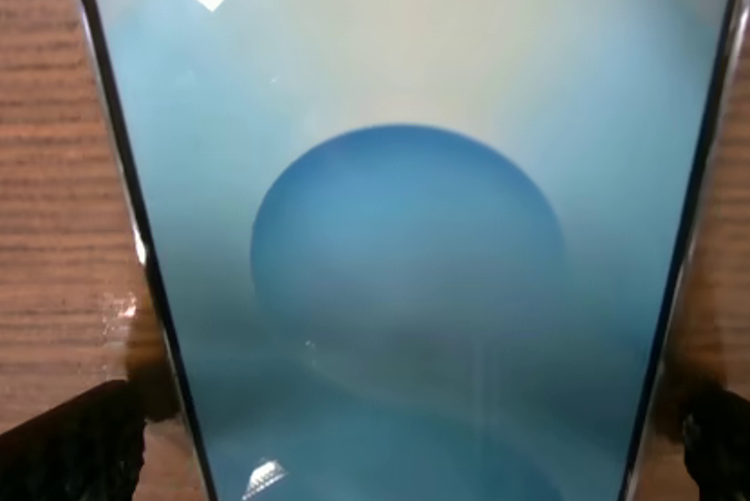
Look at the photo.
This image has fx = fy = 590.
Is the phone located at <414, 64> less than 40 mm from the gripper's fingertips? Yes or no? No
